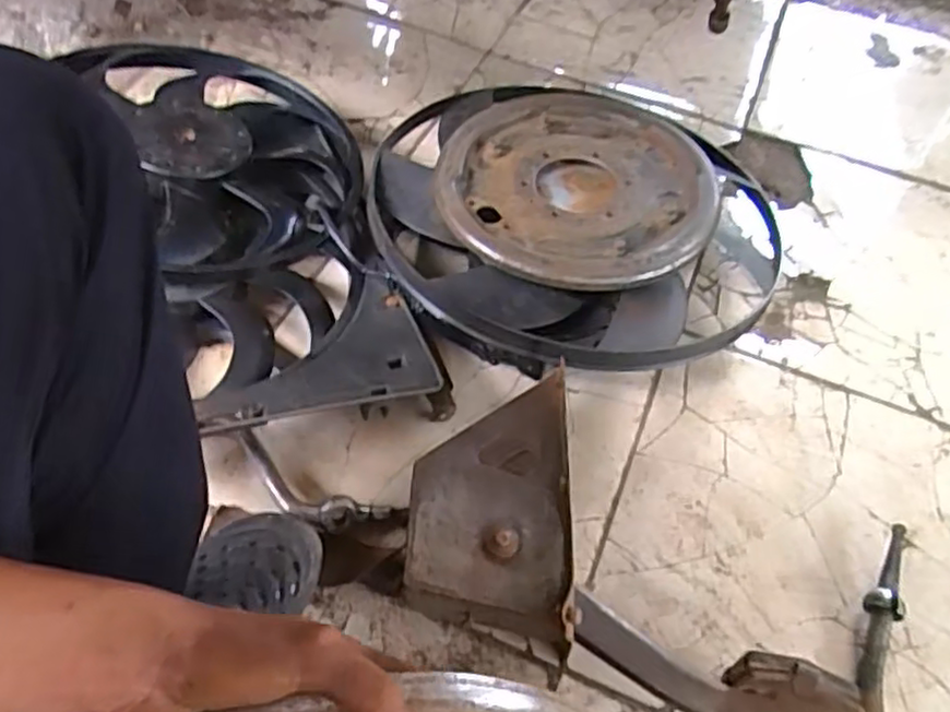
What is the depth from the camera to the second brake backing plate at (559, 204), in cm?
78.9
